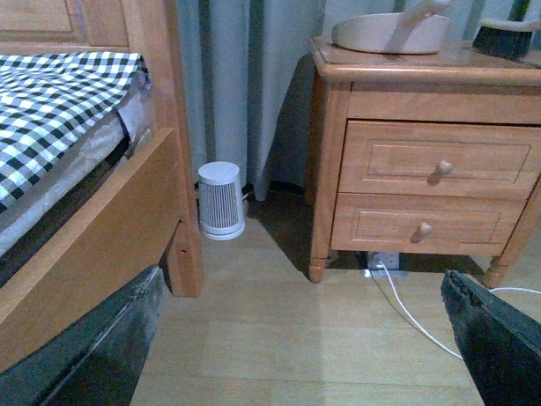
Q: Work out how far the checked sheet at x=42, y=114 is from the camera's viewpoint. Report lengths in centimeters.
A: 32.9 centimetres.
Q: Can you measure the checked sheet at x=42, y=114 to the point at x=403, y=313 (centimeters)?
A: 73.6 centimetres.
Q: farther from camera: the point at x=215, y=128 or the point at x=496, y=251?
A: The point at x=215, y=128.
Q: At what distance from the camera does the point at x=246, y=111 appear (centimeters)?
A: 96.6 centimetres.
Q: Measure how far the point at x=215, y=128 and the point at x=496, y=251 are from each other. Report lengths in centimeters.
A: 73.9 centimetres.
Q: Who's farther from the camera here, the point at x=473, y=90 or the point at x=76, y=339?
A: The point at x=473, y=90.
